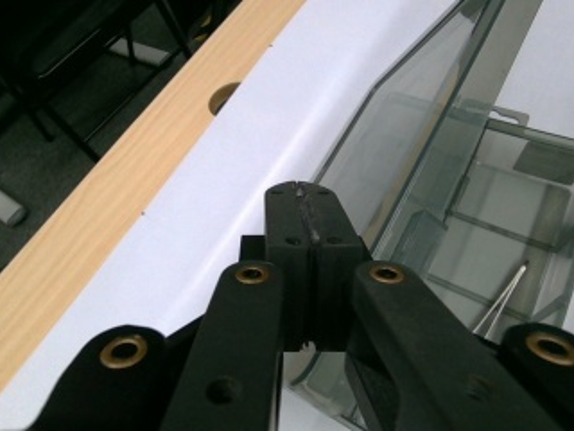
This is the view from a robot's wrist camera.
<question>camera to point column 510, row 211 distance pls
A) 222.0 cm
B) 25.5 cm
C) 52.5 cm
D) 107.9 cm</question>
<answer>B</answer>
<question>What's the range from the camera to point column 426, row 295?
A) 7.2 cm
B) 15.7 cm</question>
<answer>A</answer>
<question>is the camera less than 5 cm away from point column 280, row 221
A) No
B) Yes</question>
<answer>A</answer>
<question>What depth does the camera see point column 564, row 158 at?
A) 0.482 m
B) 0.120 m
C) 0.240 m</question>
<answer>C</answer>
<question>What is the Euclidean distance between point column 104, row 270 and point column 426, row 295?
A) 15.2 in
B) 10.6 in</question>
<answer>B</answer>
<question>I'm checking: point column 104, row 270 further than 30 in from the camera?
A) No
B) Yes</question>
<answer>A</answer>
